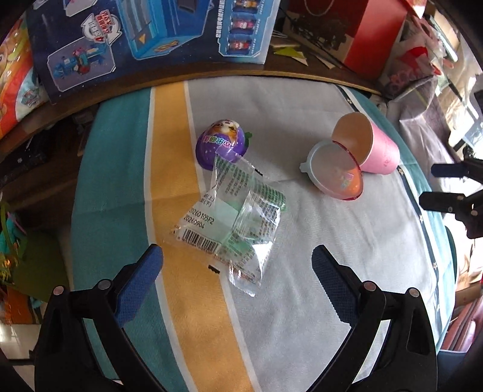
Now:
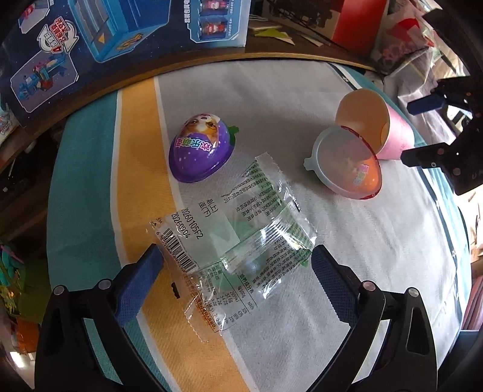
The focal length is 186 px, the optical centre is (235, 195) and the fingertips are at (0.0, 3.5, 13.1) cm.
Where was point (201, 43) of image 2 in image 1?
[227, 56]
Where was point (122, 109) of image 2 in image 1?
[155, 104]
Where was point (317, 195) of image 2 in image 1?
[307, 192]
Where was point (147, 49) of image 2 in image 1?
[180, 55]
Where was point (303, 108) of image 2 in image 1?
[306, 123]
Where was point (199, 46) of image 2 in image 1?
[225, 59]
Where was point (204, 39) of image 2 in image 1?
[230, 54]
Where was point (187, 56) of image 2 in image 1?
[214, 67]
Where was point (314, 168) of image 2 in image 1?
[307, 171]
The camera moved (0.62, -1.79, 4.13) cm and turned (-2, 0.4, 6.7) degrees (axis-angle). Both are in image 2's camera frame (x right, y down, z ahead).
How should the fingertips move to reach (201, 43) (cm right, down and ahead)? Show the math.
Match in image 1: (227, 56)
Lens distortion: too large to triangulate
Depth by eye ≈ 19.5 cm
Right of the camera ≈ -5.0 cm
Down from the camera ≈ -21.8 cm
Offset = (right, down, depth) − fingertips = (-5.0, -21.8, 19.5) − (0.0, 3.5, 13.1) = (-5.0, -25.3, 6.4) cm
Would the fingertips close on that exact spot? no
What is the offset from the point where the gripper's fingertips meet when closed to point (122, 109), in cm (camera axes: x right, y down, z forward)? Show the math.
Match in image 1: (155, 104)
Lens distortion: too large to triangulate
Depth by eye ≈ 17.0 cm
Right of the camera ≈ -13.3 cm
Down from the camera ≈ -10.1 cm
Offset = (right, down, depth) − fingertips = (-13.3, -10.1, 17.0) − (0.0, 3.5, 13.1) = (-13.3, -13.6, 3.9) cm
Would the fingertips close on that exact spot? no
